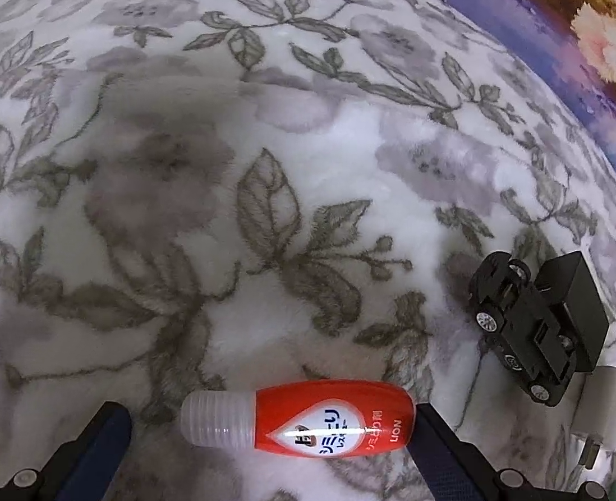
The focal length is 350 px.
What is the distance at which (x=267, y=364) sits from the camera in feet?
0.37

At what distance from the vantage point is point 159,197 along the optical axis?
125 millimetres

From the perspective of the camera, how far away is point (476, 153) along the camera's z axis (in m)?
0.17

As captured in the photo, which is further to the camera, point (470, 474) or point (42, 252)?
point (42, 252)

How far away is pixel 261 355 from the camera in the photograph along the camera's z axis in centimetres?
11.4

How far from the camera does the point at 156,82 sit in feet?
0.45

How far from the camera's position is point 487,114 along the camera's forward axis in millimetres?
201

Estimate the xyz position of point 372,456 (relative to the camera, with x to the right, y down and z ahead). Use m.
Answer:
(0.026, 0.076, 0.111)

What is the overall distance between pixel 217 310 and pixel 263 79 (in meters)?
0.12

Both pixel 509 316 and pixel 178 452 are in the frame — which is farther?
pixel 509 316

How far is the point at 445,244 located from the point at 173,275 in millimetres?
118

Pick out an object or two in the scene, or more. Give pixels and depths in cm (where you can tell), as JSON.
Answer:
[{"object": "small red bottle", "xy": [300, 423], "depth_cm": 9.3}, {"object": "black toy car", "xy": [519, 333], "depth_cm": 12.1}, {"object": "black plug adapter", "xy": [572, 306]}, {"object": "floral blanket", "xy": [154, 204], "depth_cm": 12.4}]

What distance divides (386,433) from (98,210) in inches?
5.26

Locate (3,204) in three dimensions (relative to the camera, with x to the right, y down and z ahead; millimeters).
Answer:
(-132, -28, 107)

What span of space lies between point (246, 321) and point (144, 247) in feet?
0.15

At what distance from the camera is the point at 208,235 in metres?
0.12

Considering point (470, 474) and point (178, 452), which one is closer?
point (470, 474)

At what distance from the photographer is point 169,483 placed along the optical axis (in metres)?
0.09
